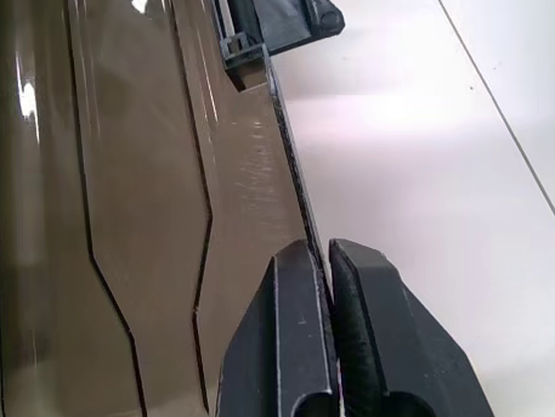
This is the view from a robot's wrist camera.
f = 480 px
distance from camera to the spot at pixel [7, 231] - 14 centimeters.
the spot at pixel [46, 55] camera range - 16 centimeters.
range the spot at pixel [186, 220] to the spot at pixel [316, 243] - 4 centimeters.
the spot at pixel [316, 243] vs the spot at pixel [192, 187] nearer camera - The spot at pixel [316, 243].
